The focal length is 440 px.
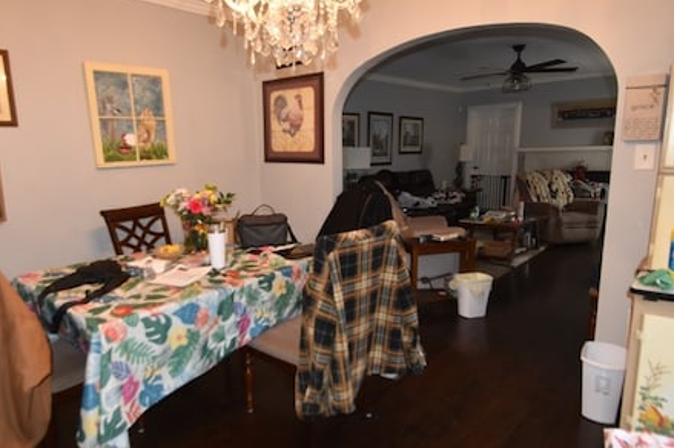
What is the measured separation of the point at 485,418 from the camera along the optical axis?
88.7 inches

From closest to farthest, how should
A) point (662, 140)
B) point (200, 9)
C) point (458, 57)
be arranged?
point (662, 140), point (200, 9), point (458, 57)

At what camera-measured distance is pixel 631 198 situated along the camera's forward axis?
7.75 ft

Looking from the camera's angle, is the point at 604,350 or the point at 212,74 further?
the point at 212,74

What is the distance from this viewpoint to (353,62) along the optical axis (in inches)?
126

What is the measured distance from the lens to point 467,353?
2.94 metres

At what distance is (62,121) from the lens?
2655mm

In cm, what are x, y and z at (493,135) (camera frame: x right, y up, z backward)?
(280, 159, -834)

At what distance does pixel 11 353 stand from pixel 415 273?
292 cm

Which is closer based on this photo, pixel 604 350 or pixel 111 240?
pixel 604 350

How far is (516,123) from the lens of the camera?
26.4 ft

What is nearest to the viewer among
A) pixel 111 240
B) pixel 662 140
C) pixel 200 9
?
pixel 662 140

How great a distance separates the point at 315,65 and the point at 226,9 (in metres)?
0.85

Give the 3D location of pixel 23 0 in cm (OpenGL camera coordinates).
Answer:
(-186, 132, -245)

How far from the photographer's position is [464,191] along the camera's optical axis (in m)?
7.65

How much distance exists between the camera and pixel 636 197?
235 centimetres

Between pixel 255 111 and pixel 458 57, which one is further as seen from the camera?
pixel 458 57

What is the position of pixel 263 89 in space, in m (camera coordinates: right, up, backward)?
(-0.65, 1.16, -3.77)

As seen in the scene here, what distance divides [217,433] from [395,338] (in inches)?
38.4

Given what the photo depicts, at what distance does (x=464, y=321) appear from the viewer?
3.47 metres

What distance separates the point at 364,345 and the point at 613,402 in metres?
1.26

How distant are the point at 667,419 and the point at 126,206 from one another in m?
3.18

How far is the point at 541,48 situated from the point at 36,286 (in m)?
6.14
